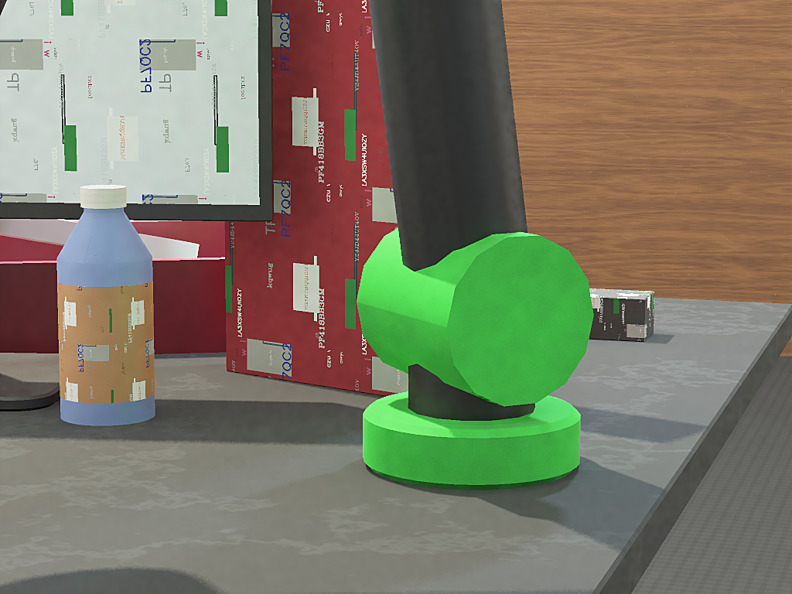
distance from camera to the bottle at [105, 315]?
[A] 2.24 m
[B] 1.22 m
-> [B] 1.22 m
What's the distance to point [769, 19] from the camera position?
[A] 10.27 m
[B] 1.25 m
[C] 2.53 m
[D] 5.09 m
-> [D] 5.09 m
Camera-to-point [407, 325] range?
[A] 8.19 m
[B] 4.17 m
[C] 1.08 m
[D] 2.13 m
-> [C] 1.08 m
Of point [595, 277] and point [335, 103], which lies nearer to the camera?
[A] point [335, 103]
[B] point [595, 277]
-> [A] point [335, 103]
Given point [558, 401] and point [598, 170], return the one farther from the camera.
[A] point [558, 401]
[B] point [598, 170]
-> [B] point [598, 170]
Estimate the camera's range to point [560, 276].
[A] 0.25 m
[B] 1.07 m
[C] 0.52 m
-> [B] 1.07 m
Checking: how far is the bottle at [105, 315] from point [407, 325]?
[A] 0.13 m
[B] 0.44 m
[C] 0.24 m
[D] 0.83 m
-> [C] 0.24 m
